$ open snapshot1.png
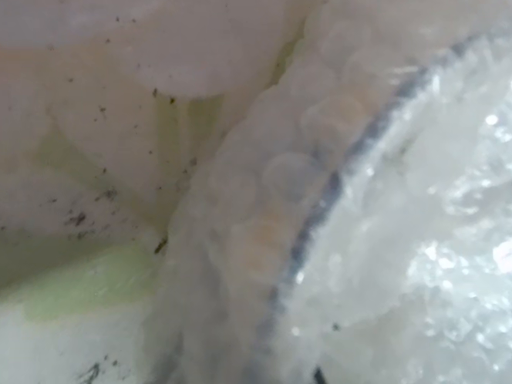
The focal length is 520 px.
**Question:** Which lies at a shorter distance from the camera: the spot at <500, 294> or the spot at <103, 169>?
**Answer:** The spot at <103, 169>

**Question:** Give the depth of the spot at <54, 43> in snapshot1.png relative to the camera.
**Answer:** 8.7 cm

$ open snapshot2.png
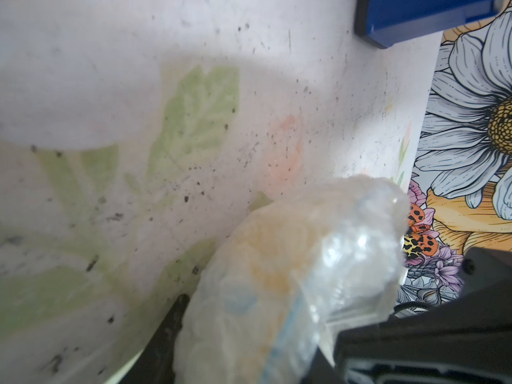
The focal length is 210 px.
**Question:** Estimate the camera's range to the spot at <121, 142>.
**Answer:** 5.9 cm

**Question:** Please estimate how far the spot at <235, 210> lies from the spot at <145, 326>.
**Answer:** 5.6 cm

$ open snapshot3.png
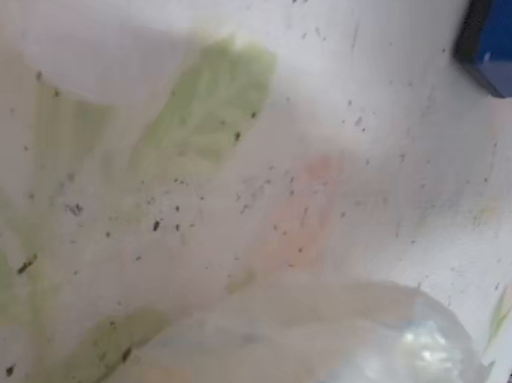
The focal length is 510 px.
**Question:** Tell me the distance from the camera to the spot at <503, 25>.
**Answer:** 22.5 cm

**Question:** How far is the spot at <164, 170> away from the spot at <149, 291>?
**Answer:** 2.8 cm

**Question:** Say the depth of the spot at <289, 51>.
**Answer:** 14.3 cm

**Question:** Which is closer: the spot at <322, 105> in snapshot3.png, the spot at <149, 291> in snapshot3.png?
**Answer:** The spot at <149, 291> in snapshot3.png

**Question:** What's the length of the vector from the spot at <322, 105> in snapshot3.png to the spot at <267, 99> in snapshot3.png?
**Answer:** 2.6 cm

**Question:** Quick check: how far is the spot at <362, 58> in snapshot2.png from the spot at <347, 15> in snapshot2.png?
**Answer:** 4.1 cm

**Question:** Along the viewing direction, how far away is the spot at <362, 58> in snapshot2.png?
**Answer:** 17.0 cm

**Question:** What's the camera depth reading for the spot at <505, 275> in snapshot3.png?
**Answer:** 41.8 cm

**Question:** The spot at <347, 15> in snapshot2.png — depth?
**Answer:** 13.8 cm

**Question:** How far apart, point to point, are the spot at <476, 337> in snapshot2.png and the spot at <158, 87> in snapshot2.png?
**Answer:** 13.7 cm

